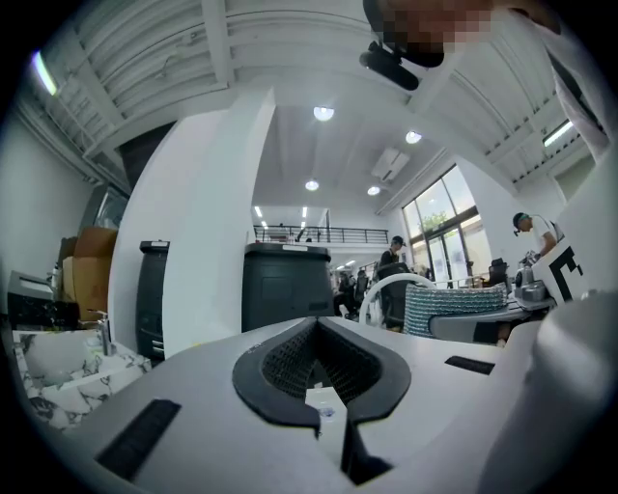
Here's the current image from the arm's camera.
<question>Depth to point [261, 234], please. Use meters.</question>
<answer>6.130 meters</answer>
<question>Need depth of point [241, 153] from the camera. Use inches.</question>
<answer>20.5 inches</answer>
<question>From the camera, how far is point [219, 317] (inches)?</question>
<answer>15.2 inches</answer>
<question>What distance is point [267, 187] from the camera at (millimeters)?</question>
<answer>5868 millimeters</answer>
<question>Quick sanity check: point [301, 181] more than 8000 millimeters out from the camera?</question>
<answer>no</answer>
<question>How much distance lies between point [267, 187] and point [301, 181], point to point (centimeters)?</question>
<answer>146.8 centimeters</answer>
